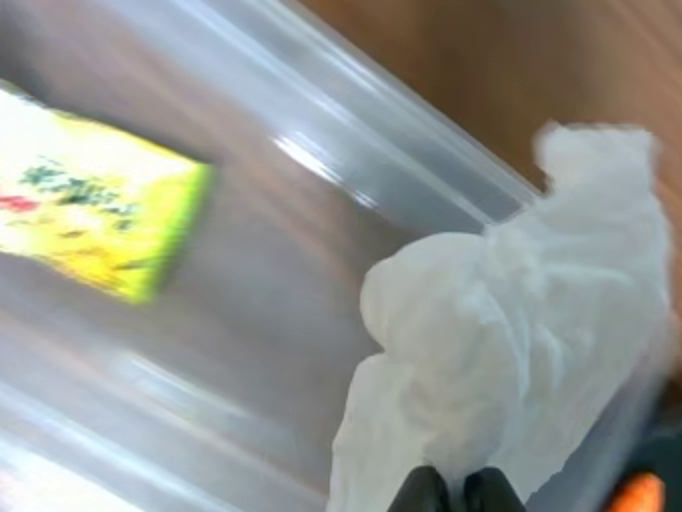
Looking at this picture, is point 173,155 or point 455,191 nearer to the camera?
point 173,155

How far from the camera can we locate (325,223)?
279mm

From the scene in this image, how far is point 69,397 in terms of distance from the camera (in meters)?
0.26

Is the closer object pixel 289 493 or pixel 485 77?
pixel 289 493

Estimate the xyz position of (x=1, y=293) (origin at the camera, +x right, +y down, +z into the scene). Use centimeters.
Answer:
(-12.1, 1.4, 26.0)

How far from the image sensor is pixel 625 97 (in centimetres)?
30.8

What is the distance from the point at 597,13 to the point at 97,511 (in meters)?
0.31

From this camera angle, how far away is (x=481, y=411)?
3.90 inches

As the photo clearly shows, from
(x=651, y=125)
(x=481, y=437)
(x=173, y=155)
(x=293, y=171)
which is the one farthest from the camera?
(x=651, y=125)

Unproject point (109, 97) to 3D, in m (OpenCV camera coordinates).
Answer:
(-0.087, -0.061, 0.269)

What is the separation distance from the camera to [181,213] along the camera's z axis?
25.7 cm

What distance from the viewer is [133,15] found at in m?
0.27

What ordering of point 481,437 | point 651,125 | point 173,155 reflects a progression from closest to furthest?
point 481,437 < point 173,155 < point 651,125

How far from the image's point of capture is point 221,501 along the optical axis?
10.48 inches

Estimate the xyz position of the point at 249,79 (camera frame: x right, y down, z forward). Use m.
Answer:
(-0.036, -0.072, 0.279)

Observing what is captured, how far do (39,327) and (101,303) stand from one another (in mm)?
22

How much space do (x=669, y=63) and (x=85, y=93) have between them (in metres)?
0.27

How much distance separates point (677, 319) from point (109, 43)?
0.927 ft

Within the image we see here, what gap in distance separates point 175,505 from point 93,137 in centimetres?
14.1

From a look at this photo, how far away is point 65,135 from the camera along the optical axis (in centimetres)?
24.9

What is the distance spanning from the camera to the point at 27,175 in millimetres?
244

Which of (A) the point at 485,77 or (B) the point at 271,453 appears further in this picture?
(A) the point at 485,77

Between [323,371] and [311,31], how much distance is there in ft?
0.47
